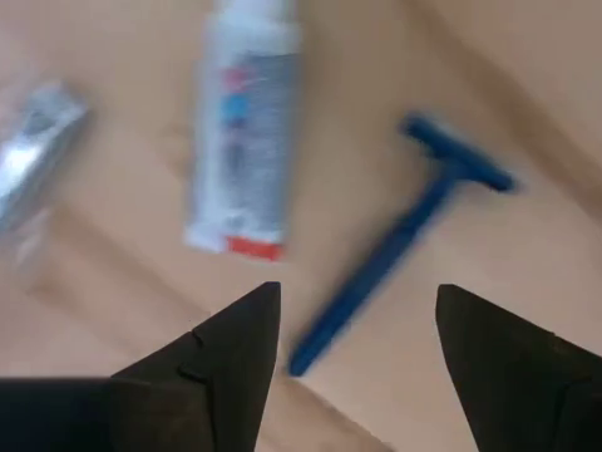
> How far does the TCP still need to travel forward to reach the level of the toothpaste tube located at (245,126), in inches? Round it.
Approx. 1 inch
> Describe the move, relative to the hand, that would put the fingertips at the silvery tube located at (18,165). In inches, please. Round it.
5 inches left; 1 inch up; 2 inches forward
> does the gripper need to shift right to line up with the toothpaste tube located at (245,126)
Nope
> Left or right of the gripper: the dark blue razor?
Right
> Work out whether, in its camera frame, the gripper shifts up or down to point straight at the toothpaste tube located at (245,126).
Up
